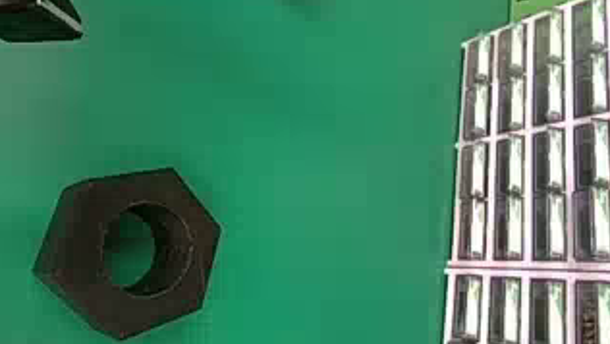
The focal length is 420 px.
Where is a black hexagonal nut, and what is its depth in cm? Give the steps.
Location: (124, 312)
Opposite edges: (103, 332), (157, 170)
Span in the image = √((157 - 103)² + (332 - 170)²) = 171 px
True span ≈ 8.9 cm
Depth = focal length × true span / span in the image = 420 × 8.9 / 171 = 21.9 cm
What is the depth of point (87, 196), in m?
0.208
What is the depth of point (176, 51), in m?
0.308
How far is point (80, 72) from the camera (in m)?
0.262
